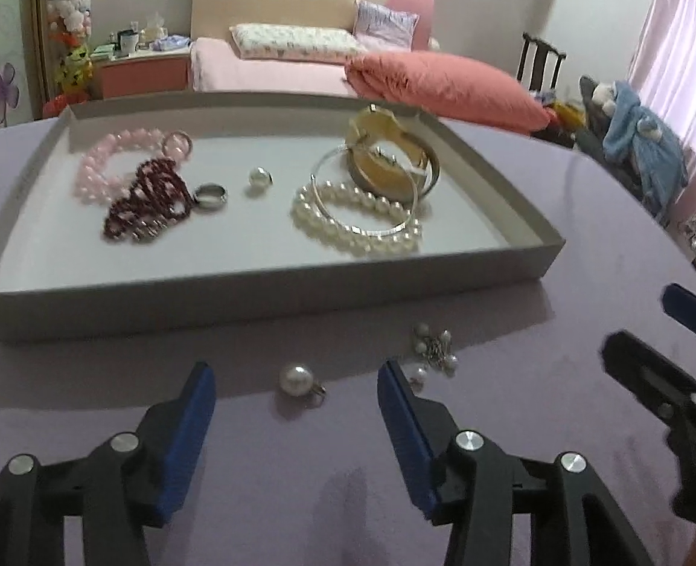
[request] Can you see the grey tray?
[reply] yes
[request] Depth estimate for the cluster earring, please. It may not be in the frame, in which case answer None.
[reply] 175 millimeters
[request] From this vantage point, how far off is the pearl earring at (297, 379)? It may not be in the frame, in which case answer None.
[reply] 140 millimeters
